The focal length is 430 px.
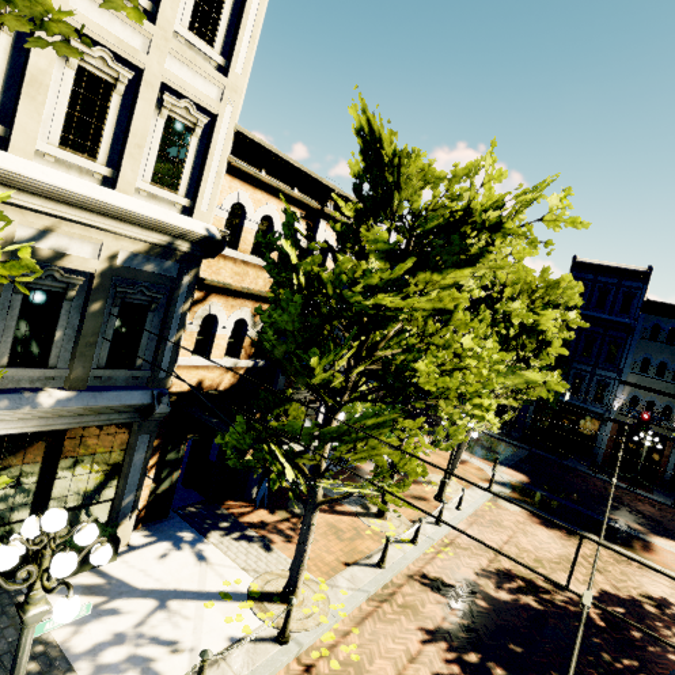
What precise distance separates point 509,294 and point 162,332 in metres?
12.5

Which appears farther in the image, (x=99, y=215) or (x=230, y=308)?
(x=230, y=308)

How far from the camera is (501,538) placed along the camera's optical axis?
15.6 metres

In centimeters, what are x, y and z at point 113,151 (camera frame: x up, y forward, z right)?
(338, 798, -402)

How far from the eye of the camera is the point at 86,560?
9.18 metres

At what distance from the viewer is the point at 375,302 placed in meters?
6.45

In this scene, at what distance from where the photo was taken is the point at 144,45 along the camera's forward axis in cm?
775

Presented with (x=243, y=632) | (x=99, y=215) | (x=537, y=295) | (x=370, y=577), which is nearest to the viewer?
(x=99, y=215)

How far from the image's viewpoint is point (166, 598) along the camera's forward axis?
9.11 meters

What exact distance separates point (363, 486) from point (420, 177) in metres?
6.59

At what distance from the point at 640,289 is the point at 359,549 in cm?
2899

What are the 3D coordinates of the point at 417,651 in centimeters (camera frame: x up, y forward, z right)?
(-667, 945, 175)

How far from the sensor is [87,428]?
905 cm

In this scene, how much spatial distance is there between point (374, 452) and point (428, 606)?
16.1 feet

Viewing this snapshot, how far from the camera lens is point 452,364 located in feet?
29.4

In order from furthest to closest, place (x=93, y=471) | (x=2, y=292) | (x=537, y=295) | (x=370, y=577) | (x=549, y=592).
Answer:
(x=537, y=295) > (x=549, y=592) > (x=370, y=577) > (x=93, y=471) > (x=2, y=292)

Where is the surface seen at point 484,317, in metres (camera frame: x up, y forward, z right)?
(0.62, 12.50, 4.34)

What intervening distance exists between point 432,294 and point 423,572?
320 inches

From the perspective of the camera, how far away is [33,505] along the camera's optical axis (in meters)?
8.64

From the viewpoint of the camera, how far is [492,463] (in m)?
24.3

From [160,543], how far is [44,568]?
6.25 metres

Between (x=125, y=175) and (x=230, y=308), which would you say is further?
(x=230, y=308)

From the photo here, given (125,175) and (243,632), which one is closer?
(125,175)
